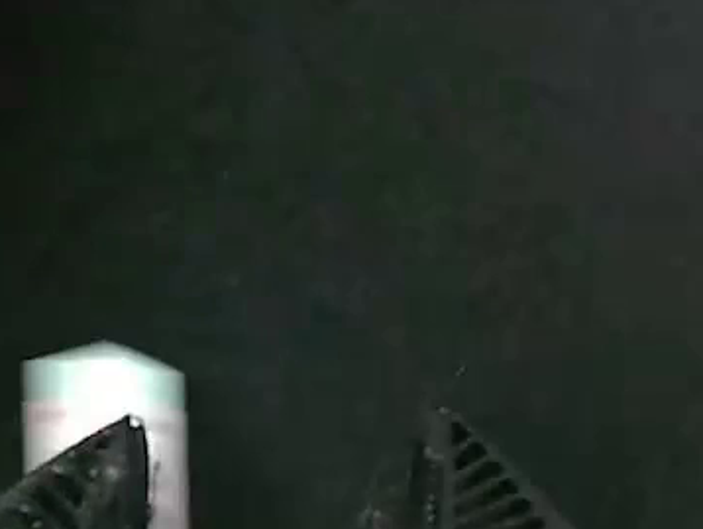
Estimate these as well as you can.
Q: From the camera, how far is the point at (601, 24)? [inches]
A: roughly 9.2 in
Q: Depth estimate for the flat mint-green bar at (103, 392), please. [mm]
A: roughly 161 mm
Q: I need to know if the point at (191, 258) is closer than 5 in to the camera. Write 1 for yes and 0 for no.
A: 0
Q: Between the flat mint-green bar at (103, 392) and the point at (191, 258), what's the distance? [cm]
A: roughly 3.3 cm
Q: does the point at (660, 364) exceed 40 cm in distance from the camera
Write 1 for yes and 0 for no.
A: 0
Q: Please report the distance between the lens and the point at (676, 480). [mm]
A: roughly 202 mm
